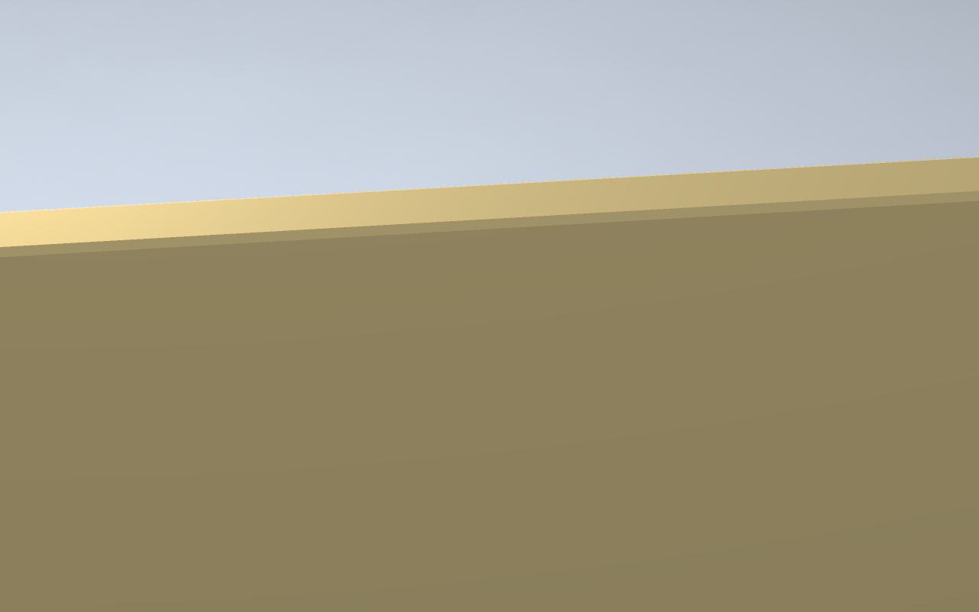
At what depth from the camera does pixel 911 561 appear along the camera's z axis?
0.525 meters

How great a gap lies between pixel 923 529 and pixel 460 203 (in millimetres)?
116

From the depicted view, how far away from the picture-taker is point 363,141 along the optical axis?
96.9cm

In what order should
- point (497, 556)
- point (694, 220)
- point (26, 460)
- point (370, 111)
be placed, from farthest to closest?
1. point (370, 111)
2. point (497, 556)
3. point (26, 460)
4. point (694, 220)

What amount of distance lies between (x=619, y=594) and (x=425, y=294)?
0.300 feet

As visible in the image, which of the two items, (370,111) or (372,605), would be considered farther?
(370,111)

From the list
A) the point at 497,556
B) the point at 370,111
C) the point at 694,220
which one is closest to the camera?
the point at 694,220

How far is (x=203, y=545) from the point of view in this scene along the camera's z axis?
50.2cm

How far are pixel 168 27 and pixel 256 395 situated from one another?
1.966ft

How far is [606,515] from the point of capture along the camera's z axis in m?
0.505

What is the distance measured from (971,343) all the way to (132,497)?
0.426 ft

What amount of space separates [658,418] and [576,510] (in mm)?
27

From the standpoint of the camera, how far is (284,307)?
454 mm

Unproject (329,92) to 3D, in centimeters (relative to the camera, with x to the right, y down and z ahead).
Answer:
(-5.0, -6.7, 100.4)

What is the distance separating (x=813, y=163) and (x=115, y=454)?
0.496 metres

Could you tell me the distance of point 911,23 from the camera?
3.426ft

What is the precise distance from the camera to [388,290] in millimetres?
453

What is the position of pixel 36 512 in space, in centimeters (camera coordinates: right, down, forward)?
(-7.0, 3.2, 49.0)

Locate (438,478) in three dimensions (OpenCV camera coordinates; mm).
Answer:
(-8, 27, 493)

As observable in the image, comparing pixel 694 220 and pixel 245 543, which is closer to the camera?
pixel 694 220

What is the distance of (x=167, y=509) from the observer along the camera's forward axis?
1.618 ft

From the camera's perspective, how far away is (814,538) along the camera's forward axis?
1.695 feet

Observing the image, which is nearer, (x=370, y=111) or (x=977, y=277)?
(x=977, y=277)
